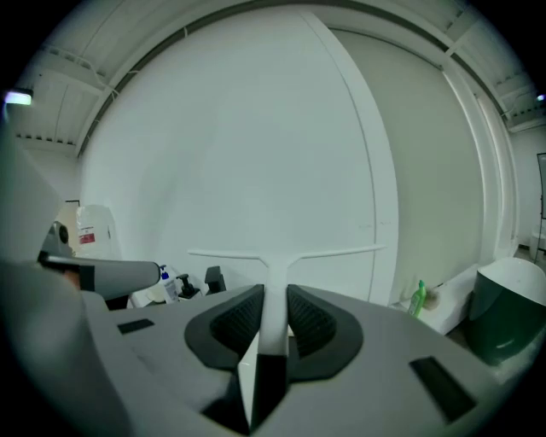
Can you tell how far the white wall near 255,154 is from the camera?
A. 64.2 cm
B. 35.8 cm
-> B. 35.8 cm
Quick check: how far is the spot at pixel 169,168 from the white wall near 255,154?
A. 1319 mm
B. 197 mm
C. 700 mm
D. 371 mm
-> D. 371 mm
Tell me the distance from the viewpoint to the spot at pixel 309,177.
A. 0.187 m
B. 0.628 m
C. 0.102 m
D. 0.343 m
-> D. 0.343 m
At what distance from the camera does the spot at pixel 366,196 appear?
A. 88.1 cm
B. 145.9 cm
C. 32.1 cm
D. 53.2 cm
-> C. 32.1 cm
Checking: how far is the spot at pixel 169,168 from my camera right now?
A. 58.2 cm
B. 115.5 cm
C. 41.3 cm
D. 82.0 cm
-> C. 41.3 cm
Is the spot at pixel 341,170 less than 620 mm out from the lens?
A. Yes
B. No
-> A. Yes
